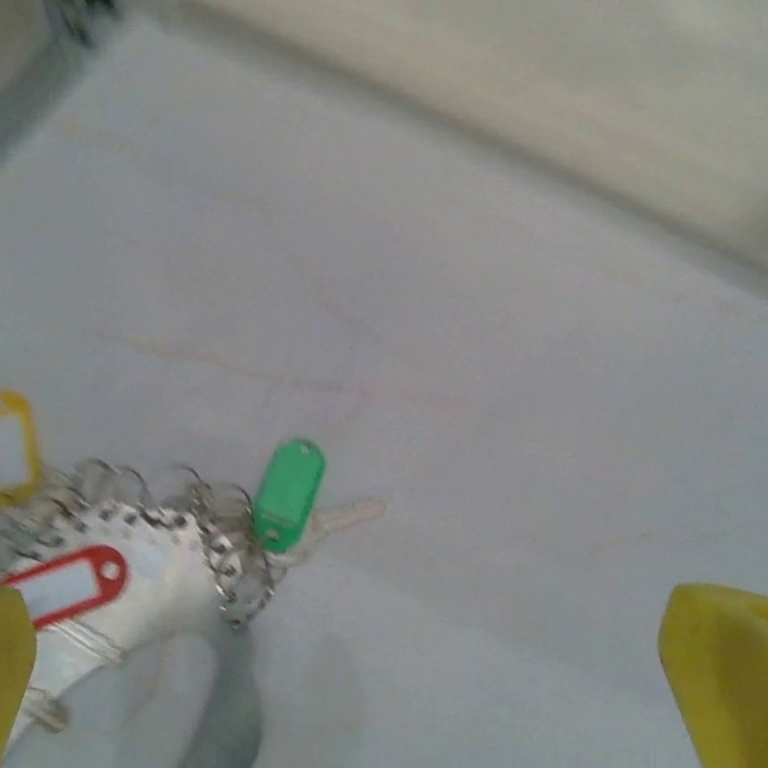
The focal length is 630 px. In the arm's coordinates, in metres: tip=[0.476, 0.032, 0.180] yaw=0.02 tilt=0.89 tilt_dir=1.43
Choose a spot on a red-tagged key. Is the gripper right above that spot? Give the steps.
Red-tagged key: at (69, 584)
Going straight down, the gripper lands at: (265, 649)
Error right in the picture ≈ -0.075 m
Error up in the picture ≈ 0.021 m
Picture right, in the arm's axes = (cos(yaw), sin(yaw)) = (cos(0.02), sin(0.02)) = (1.000, 0.020)
Picture up, in the arm's axes = (-sin(yaw), cos(yaw)) = (-0.020, 1.000)
Move = error right * picture right + error up * picture up = -0.075 * (1.000, 0.020) + 0.021 * (-0.020, 1.000) = (-0.075, 0.019) m
Goal = tip + move = (0.476, 0.032) + (-0.075, 0.019) = (0.401, 0.051) m
Length of the move = sqrt((-0.075)^2 + 0.019^2) = 0.077 m
Lined up (within 0.02 m)? 0.077 >= 0.02, so no
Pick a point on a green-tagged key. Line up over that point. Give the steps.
Green-tagged key: at (290, 487)
Going straight down, the gripper lands at: (265, 649)
Error right in the picture ≈ 0.007 m
Error up in the picture ≈ 0.062 m
Picture right, in the arm's axes = (cos(yaw), sin(yaw)) = (cos(0.02), sin(0.02)) = (1.000, 0.020)
Picture up, in the arm's axes = (-sin(yaw), cos(yaw)) = (-0.020, 1.000)
Move = error right * picture right + error up * picture up = 0.007 * (1.000, 0.020) + 0.062 * (-0.020, 1.000) = (0.006, 0.062) m
Goal = tip + move = (0.476, 0.032) + (0.006, 0.062) = (0.482, 0.094) m
Length of the move = sqrt(0.006^2 + 0.062^2) = 0.062 m
Lined up already (within 0.02 m)? 0.062 >= 0.02, so no
